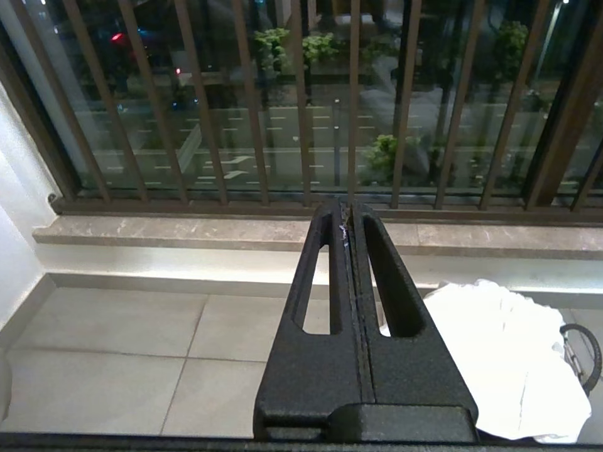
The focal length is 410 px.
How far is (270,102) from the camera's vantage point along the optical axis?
1051 mm

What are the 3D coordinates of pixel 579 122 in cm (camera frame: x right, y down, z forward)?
(68.2, -25.4, 98.7)

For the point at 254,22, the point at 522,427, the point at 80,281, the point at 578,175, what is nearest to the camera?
the point at 522,427

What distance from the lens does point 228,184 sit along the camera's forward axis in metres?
1.25

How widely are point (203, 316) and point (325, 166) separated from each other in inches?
25.17

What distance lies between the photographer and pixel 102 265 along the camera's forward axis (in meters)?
1.41

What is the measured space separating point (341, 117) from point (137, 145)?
591 mm

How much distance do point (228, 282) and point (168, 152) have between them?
46.8cm

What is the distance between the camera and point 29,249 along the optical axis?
4.551 feet

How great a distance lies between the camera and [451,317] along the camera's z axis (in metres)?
0.90

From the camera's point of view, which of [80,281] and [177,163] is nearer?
[177,163]

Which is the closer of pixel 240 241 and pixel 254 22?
pixel 254 22

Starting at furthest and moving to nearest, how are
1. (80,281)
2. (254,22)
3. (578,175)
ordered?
(80,281) > (578,175) > (254,22)

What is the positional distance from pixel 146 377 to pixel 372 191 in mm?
868

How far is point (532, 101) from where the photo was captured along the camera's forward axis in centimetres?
99.0

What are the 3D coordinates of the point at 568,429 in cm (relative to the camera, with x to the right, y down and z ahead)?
(46.1, 35.2, 68.9)

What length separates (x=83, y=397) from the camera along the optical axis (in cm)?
118.4

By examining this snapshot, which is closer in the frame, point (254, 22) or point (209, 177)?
point (254, 22)

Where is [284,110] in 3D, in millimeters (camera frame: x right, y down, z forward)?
(-42, -299, 1062)

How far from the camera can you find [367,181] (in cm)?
119.8

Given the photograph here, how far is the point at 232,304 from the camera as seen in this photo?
4.568ft

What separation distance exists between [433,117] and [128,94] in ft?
2.60

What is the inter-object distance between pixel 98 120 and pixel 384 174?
0.82 metres
